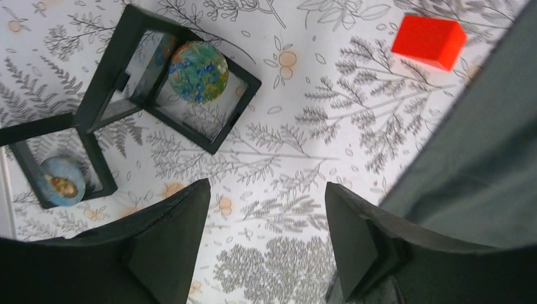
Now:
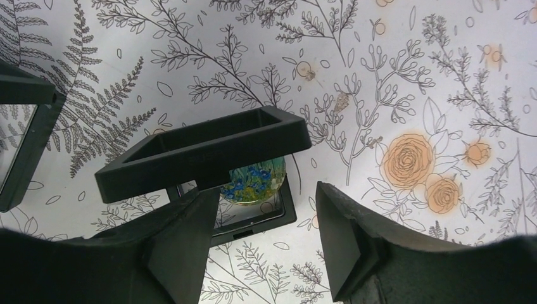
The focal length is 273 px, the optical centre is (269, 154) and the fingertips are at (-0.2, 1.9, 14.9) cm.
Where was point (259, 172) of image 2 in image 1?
[206, 69]
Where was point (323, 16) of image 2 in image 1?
out of view
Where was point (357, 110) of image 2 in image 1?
out of view
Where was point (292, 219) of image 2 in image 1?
[259, 85]
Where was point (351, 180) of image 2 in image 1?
[285, 20]
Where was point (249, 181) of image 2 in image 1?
[204, 80]
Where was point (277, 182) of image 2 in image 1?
[222, 66]
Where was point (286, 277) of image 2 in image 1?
[297, 130]
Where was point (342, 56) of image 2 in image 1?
out of view
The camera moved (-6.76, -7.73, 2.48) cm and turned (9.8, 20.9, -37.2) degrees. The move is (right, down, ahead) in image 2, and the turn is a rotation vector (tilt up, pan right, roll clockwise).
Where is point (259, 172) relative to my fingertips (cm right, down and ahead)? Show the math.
In image 1: (206, 69)
Lens distortion: small
Corrected for the turn = (206, 69) rotated by (-9.8, -20.9, 37.2) degrees = (159, 54)
Shift in y = 54 - 172 = -118 px
Pixels from centre = 54 - 154 = -100 px
Depth = (focal length * move down - pixels from centre * move ahead) / shift = (273 * (-7.73) - (-100) * 2.48) / (-118) = (-2110.29 - (-248)) / (-118) = -1862.29 / (-118) = 15.8 cm
Right of the camera = (x - centre x) * depth / focal length = (259 - 269) * 15.8 / 273 = -0.6 cm
Down from the camera = (y - centre y) * depth / focal length = (172 - 154) * 15.8 / 273 = 1.0 cm
Offset = (right, down, depth) - fingertips = (-0.6, 1.0, 15.8) - (-0.2, 1.9, 14.9) = (-0.4, -0.9, 0.9) cm
Would the fingertips close on that exact spot? maybe
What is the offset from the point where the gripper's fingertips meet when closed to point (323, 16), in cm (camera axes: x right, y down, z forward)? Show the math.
In image 1: out of view, so can't triangulate
Depth ≈ 16.1 cm
Right of the camera = (x - centre x) * depth / focal length = (323 - 269) * 16.1 / 273 = 3.2 cm
Down from the camera = (y - centre y) * depth / focal length = (16 - 154) * 16.1 / 273 = -8.1 cm
Offset = (right, down, depth) - fingertips = (3.2, -8.1, 16.1) - (-0.2, 1.9, 14.9) = (3.4, -10.0, 1.2) cm
Would the fingertips close on that exact spot? no
